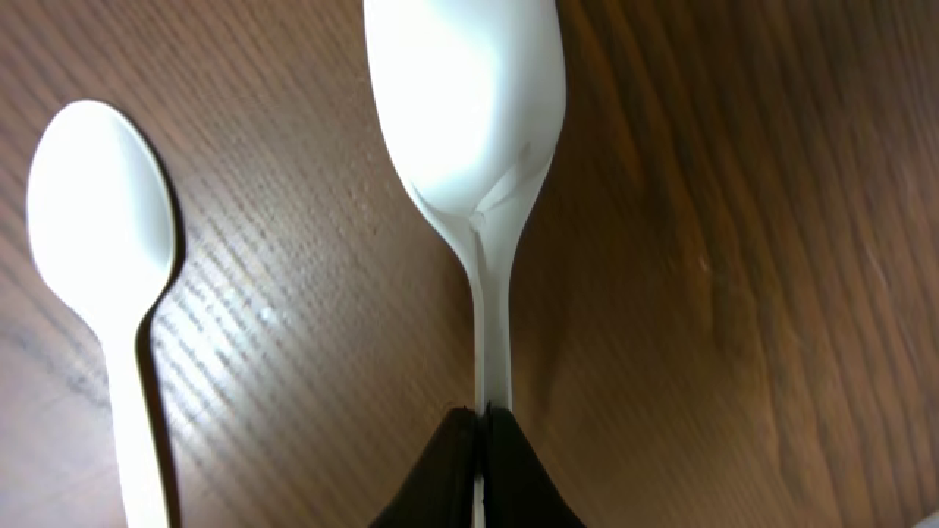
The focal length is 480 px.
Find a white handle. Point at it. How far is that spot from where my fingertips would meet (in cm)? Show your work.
Where the fingertips would meet: pixel (468, 433), depth ≈ 9.5 cm
White handle: pixel (138, 462), depth ≈ 15.4 cm
Ahead = object depth - fingertip depth = 15.4 - 9.5 = 5.9 cm
Right of the fingertips ≈ -10.9 cm
Down from the fingertips ≈ 3.1 cm
Total distance = √(ahead² + right² + down²) = √(5.9² + (-10.9)² + 3.1²) = 12.8 cm
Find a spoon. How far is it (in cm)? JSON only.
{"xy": [99, 213], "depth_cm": 13.3}
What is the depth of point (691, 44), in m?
0.151
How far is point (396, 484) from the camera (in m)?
0.173
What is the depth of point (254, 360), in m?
0.154
